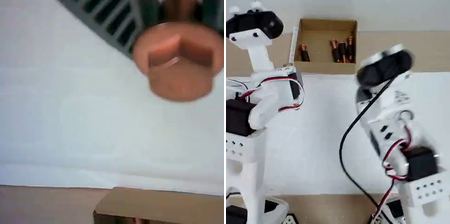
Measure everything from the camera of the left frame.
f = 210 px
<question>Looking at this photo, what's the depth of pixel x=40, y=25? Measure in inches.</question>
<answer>12.2 inches</answer>
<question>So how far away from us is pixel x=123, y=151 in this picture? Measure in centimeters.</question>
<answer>32.1 centimeters</answer>
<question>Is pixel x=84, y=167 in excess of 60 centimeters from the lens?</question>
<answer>no</answer>
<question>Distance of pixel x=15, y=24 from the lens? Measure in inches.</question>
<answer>12.4 inches</answer>
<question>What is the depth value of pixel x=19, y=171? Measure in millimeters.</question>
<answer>290 millimeters</answer>
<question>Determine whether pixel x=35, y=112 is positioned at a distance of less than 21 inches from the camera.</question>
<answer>yes</answer>
